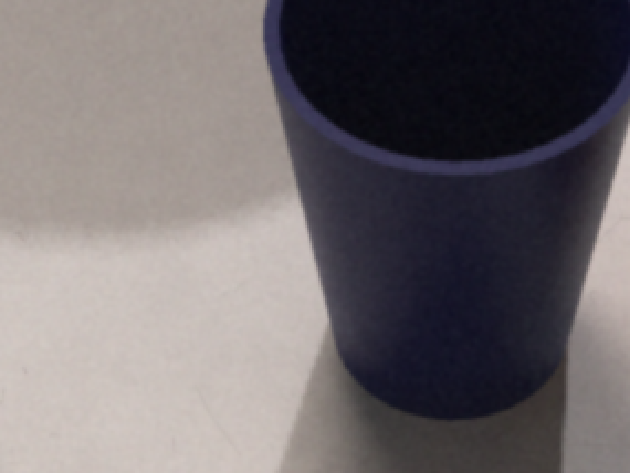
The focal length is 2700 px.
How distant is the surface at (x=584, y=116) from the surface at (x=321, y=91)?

5.4 centimeters

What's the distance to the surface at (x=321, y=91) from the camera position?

55.1 centimeters

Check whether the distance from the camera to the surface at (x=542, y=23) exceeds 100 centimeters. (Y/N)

N

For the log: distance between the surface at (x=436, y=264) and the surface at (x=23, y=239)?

12.5 centimeters

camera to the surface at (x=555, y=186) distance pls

50.5 centimeters

